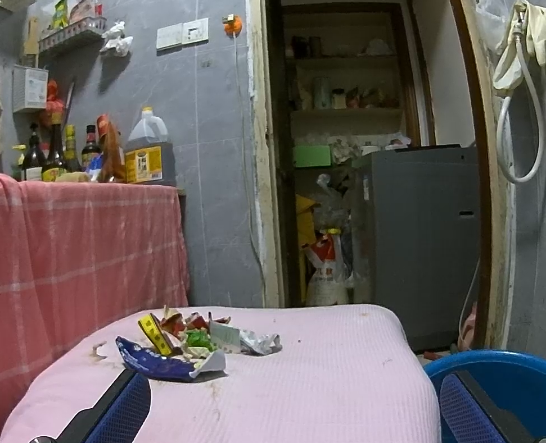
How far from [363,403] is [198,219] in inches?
31.62

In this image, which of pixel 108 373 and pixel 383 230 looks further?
pixel 383 230

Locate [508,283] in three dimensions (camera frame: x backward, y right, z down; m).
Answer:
(-0.875, 0.725, 0.169)

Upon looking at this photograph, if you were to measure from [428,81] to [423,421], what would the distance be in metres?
2.123

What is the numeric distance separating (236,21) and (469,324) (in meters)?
1.389

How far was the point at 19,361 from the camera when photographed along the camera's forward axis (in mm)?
331

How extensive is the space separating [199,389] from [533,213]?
104.3 cm

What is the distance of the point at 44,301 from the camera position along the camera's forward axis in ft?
1.332

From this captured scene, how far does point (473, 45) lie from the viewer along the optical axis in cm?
89.1

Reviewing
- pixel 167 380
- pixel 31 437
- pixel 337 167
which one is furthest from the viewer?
pixel 337 167

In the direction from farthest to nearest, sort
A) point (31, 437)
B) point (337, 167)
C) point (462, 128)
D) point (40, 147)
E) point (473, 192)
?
point (337, 167) → point (462, 128) → point (473, 192) → point (40, 147) → point (31, 437)

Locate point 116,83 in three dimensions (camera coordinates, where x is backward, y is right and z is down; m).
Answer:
(-0.999, -0.516, -0.470)

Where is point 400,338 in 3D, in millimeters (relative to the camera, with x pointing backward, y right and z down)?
(-384, 155, 140)

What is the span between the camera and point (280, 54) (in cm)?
181.2

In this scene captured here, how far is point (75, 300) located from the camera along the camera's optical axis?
1.564 feet

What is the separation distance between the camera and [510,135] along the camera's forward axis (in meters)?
0.839

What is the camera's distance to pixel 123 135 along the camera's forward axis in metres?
1.002

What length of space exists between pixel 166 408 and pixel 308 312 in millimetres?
307

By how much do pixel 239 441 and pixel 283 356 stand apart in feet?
0.496

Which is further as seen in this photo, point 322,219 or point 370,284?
point 322,219

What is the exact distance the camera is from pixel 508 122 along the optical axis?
839mm

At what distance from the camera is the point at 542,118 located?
2.355 ft

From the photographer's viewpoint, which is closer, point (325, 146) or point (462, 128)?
point (462, 128)
